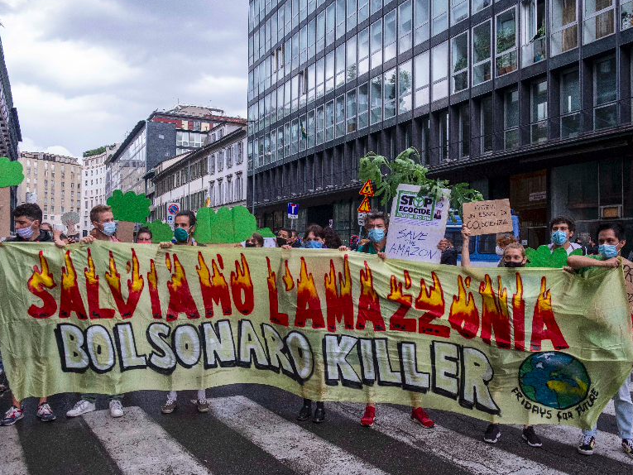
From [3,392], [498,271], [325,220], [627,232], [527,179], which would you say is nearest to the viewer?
[498,271]

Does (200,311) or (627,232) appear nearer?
(200,311)

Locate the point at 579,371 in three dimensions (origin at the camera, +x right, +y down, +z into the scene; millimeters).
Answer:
(2087, 1060, 4664)

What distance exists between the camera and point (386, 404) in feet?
19.7

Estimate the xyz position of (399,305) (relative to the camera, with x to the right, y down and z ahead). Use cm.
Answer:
(75, 62, 533)

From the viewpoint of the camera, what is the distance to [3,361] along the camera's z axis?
5.36 meters

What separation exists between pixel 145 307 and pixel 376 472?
2683 mm

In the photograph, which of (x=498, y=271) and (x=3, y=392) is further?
(x=3, y=392)

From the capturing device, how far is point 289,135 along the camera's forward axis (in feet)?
138

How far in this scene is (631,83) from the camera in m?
17.8

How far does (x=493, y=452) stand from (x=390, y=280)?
168 centimetres

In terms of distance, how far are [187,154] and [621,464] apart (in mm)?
67050

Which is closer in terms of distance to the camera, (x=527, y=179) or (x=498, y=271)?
(x=498, y=271)

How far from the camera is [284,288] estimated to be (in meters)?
5.57

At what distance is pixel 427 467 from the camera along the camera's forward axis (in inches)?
165

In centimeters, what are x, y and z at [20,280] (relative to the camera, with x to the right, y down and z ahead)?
(-274, 40, 550)

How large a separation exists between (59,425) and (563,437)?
14.2ft

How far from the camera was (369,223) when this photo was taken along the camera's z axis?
605 centimetres

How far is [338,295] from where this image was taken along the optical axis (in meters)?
5.45

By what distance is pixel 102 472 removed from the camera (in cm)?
409

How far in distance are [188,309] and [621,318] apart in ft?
12.3

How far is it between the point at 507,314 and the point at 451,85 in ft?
70.6

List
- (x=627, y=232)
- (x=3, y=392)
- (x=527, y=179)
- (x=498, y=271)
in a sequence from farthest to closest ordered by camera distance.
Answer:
(x=527, y=179) > (x=627, y=232) > (x=3, y=392) > (x=498, y=271)
